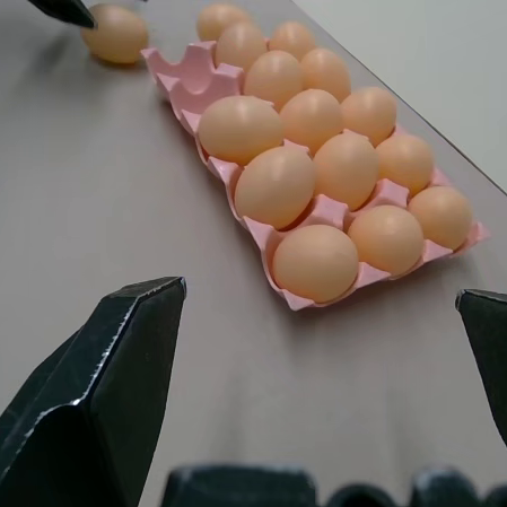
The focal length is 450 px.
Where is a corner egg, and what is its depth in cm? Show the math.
Position in the image: (440, 209)
Endpoints: (427, 188), (462, 243)
Apparent size = √((462 - 427)² + (243 - 188)²) = 65 px
Real size ≈ 3.8 cm
Distance from the camera = focal length × real size / apparent size = 450 × 3.8 / 65 = 26.3 cm
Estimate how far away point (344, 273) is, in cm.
21.7
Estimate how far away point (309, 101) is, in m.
0.283
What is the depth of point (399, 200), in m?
0.269
